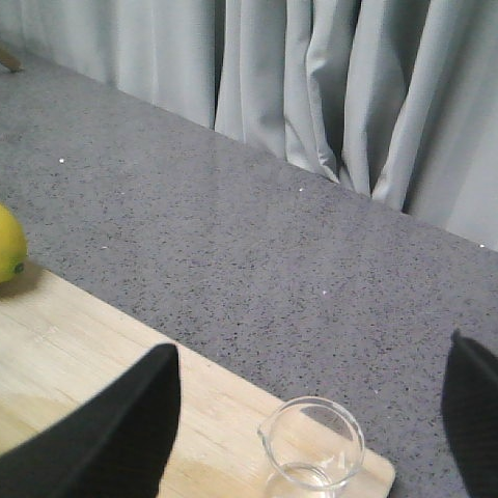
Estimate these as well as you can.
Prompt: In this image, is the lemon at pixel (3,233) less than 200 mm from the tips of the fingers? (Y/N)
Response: N

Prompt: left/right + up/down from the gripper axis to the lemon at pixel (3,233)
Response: left 214 mm; down 50 mm

